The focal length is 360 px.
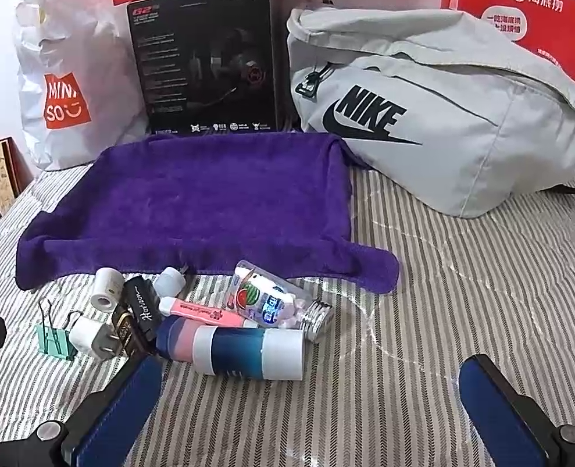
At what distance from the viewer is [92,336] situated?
24.6 centimetres

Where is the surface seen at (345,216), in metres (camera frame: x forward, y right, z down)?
(0.313, 0.051, -0.016)

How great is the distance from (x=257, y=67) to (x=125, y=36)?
223 mm

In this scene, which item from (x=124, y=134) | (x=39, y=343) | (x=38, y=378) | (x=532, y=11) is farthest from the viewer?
(x=124, y=134)

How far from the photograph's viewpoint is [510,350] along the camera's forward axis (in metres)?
0.23

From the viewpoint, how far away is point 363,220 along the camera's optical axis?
0.36m

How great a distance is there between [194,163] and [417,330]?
0.35m

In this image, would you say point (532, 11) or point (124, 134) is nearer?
point (532, 11)

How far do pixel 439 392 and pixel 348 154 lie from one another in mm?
295

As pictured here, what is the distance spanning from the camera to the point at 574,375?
20.3cm

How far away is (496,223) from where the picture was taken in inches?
13.84

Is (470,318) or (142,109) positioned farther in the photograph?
(142,109)

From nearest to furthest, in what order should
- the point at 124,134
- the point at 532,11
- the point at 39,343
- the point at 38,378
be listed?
the point at 38,378, the point at 39,343, the point at 532,11, the point at 124,134

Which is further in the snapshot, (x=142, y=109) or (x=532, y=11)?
(x=142, y=109)

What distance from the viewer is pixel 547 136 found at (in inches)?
10.16

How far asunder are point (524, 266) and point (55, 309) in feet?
1.54

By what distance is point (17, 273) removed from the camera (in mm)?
297

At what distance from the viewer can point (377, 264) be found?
277 millimetres

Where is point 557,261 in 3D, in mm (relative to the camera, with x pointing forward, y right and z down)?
(296, 282, 26)

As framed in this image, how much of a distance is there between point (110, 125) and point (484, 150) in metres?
0.50

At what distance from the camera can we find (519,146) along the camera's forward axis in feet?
0.89

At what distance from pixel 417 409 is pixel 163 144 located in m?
0.43

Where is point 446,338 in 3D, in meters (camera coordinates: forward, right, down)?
(0.249, 0.123, 0.081)
